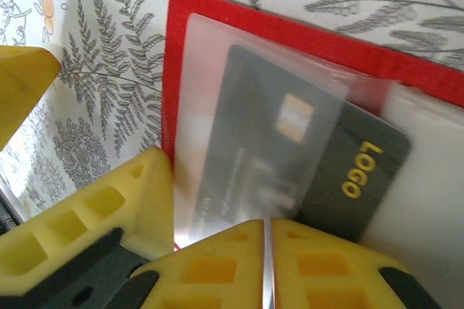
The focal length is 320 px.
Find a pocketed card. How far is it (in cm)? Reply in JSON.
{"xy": [367, 150], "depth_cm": 7.4}
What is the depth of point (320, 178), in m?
0.083
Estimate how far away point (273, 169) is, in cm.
9.3
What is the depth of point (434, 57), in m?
0.067
